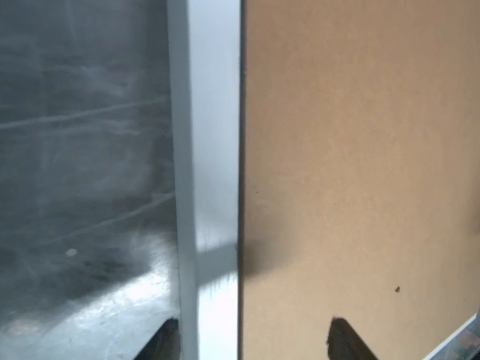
hand move to the board seen at (382, 133)	Right 6.5 cm / up 5.2 cm / forward 6.6 cm.
